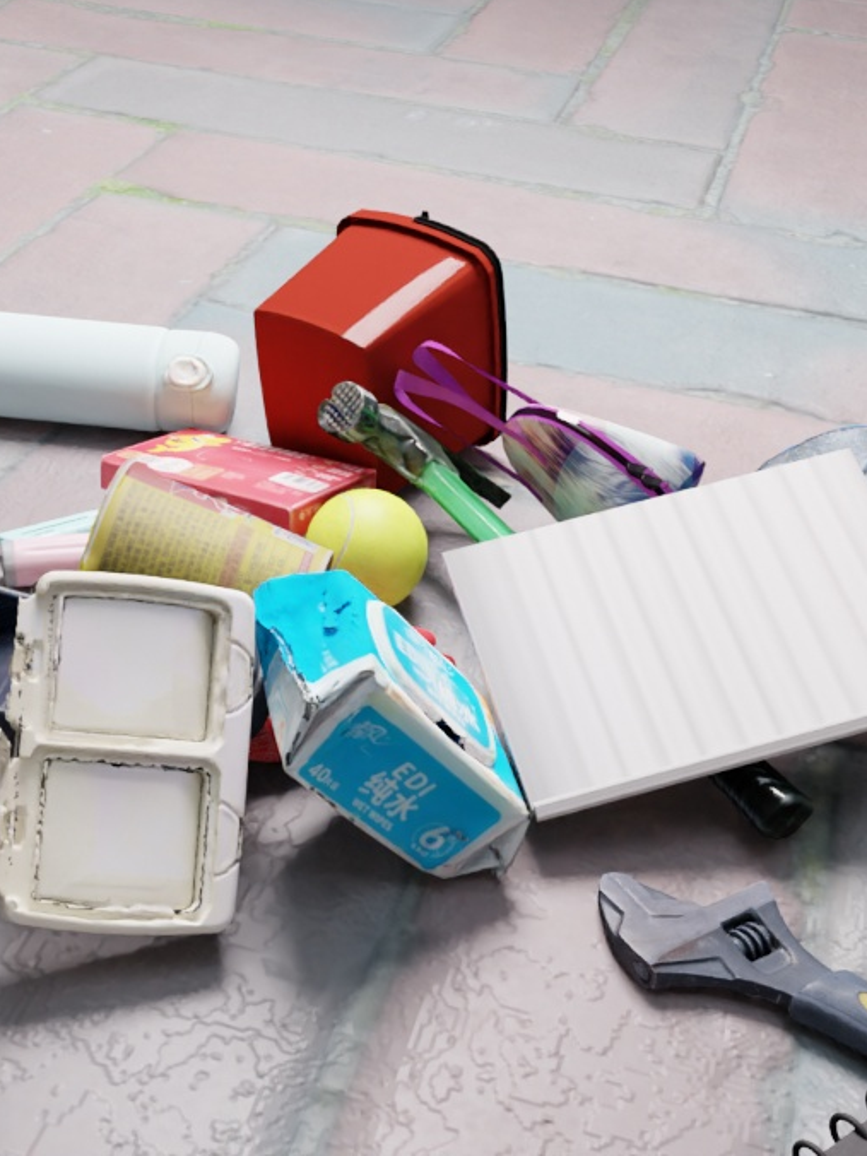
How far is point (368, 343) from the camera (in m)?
0.90
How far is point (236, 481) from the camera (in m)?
0.89
